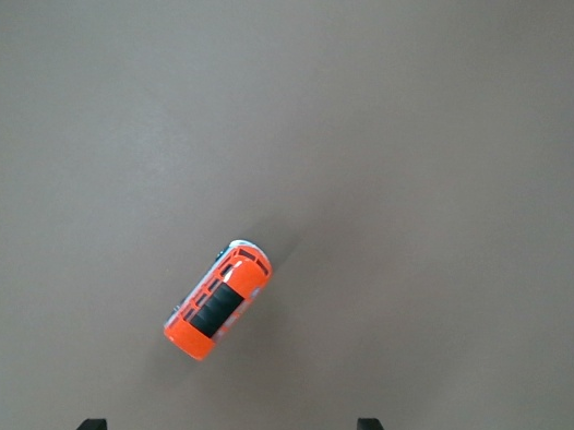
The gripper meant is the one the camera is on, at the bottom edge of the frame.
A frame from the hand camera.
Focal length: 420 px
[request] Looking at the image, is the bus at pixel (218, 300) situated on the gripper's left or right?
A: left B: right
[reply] A
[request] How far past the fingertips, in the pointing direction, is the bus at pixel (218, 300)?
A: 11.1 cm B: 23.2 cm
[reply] B
